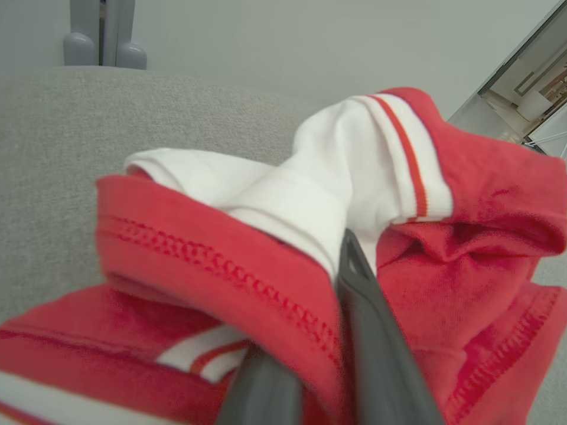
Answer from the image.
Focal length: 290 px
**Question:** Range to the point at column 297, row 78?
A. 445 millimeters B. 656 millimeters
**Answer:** B

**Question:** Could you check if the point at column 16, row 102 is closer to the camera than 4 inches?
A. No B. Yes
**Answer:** A

